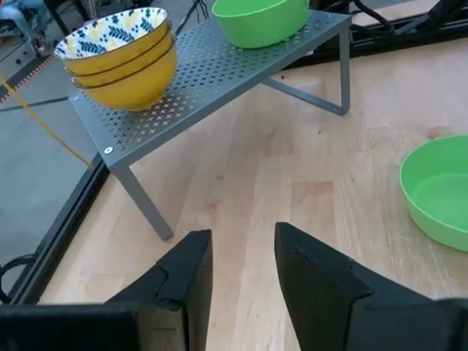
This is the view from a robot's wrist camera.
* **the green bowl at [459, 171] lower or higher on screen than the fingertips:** higher
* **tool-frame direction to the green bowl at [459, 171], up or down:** down
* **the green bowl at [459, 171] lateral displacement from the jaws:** 241 millimetres right
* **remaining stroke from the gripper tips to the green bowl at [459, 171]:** 204 millimetres
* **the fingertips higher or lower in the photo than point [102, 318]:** higher
